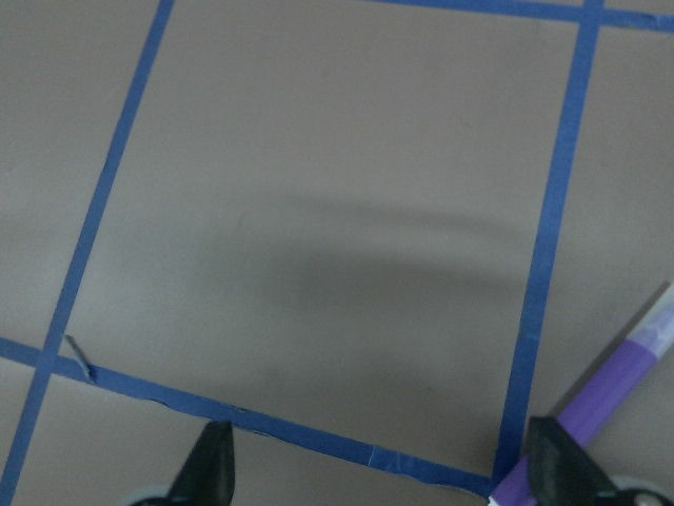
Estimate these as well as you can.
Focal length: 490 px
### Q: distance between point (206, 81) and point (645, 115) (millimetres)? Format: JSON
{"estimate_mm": 231}

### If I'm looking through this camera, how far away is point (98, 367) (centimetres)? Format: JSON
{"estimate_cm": 25.8}

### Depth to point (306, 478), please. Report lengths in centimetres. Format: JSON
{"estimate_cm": 23.0}

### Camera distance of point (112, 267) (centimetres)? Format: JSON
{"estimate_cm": 26.8}

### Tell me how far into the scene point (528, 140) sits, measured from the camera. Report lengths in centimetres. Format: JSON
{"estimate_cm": 24.3}

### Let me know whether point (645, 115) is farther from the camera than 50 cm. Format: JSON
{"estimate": false}

